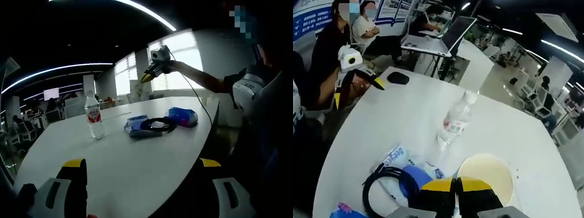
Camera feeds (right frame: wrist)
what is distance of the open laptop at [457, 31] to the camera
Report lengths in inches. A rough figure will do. 25 inches
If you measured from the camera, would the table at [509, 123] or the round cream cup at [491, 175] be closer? The round cream cup
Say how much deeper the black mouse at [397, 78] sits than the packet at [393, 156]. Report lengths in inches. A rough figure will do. 11 inches
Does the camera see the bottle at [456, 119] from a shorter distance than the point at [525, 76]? Yes
